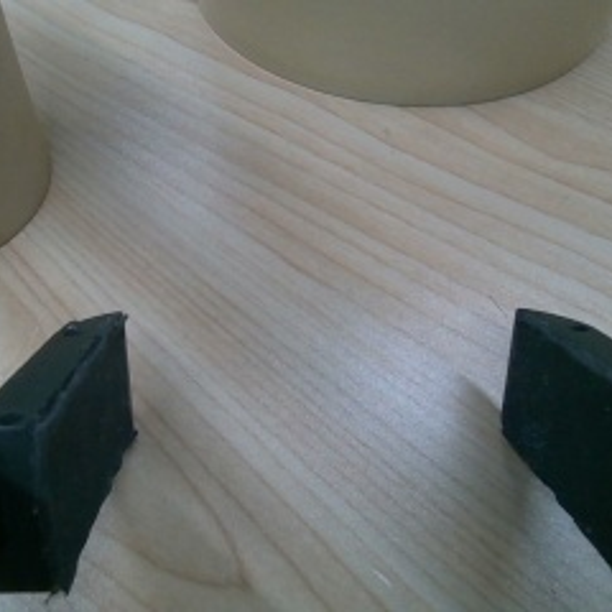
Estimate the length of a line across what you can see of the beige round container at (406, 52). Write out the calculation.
Real size ≈ 9.6 cm
Opposite edges: (240, 52), (590, 52)
Size in pixels = 590 - 240 = 350 px
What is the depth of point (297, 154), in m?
0.138
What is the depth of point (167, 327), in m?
0.114
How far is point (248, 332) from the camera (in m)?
0.113
